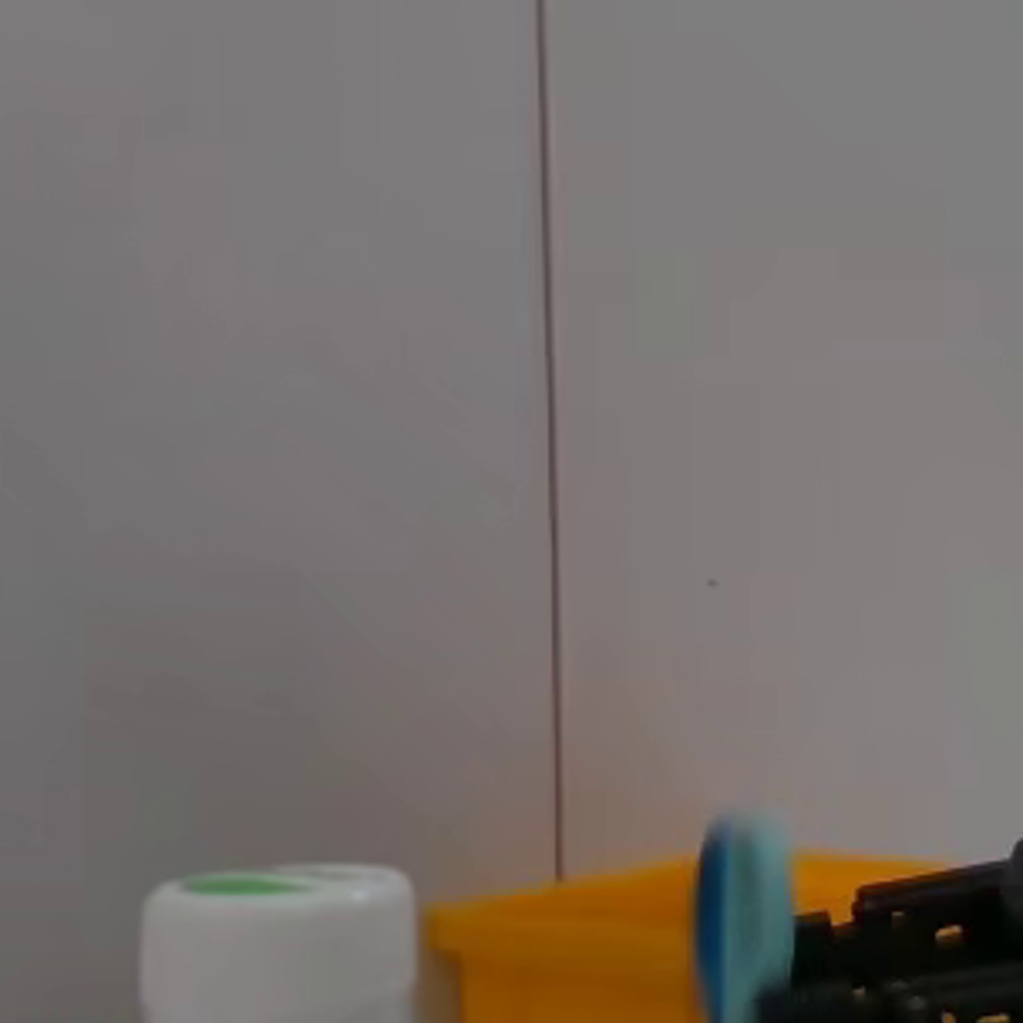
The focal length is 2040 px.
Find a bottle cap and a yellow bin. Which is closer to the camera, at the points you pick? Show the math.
Bottle cap: pixel (277, 927), depth ~ 23.7 cm
Yellow bin: pixel (580, 960), depth ~ 55.1 cm
Depths: 23.7 < 55.1
Closer: bottle cap
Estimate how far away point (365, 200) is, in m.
0.595
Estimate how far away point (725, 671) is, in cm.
70.1
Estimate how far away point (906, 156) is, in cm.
81.9
